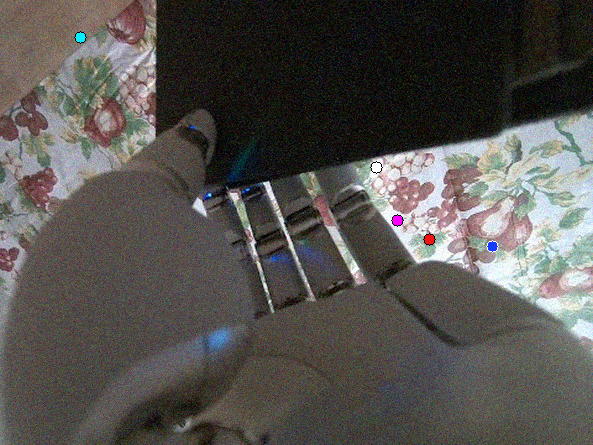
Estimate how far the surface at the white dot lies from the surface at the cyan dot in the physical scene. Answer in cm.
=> 46.8cm.
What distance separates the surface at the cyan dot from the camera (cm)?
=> 35.6cm.
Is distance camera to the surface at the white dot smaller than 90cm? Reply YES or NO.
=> YES.
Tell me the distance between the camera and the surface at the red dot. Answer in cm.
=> 51.8cm.
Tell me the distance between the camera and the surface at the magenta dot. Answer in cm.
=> 50.4cm.
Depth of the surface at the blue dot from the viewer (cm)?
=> 51.3cm.
